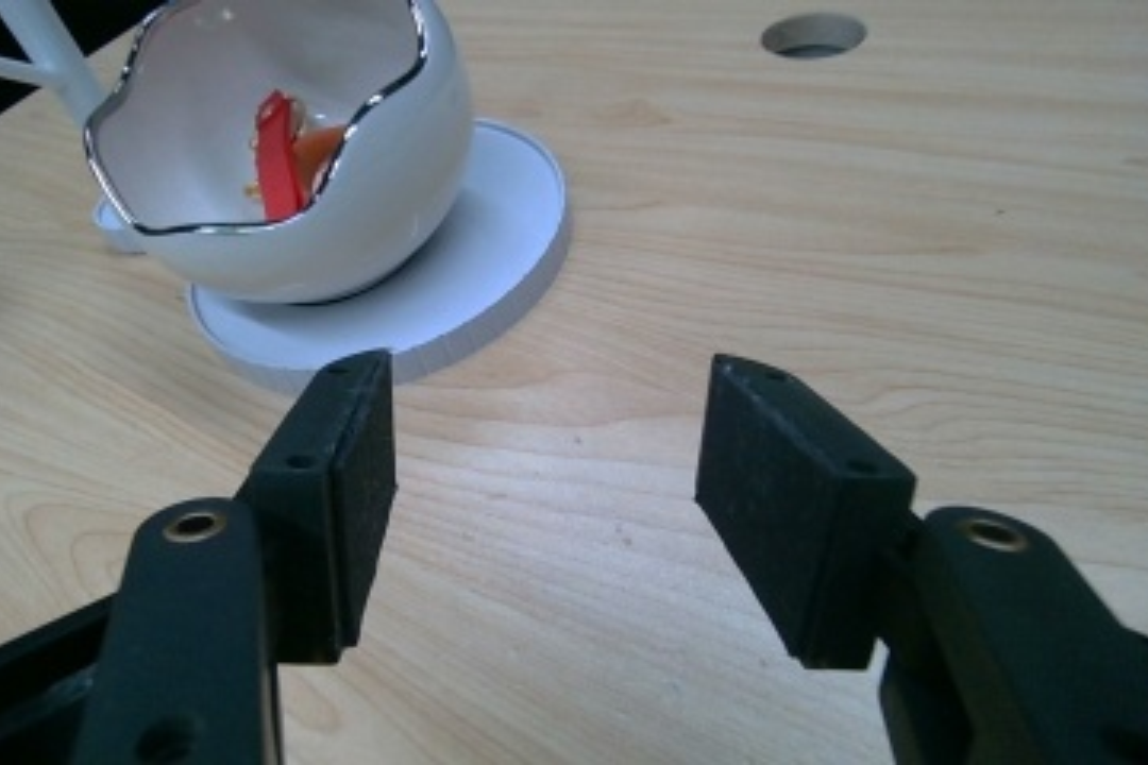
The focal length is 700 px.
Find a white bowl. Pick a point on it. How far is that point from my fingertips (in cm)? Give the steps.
Where the fingertips would meet: at (547, 422), depth ≈ 11.2 cm
White bowl: at (361, 55), depth ≈ 28.0 cm
Ahead = object depth - fingertip depth = 28.0 - 11.2 = 16.8 cm
Right of the fingertips ≈ -6.2 cm
Down from the fingertips ≈ -13.9 cm
Straight-line distance = √(ahead² + right² + down²) = √(16.8² + (-6.2)² + (-13.9)²) = 22.7 cm
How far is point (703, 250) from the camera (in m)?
0.27
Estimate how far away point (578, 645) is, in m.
0.18
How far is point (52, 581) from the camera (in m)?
0.23
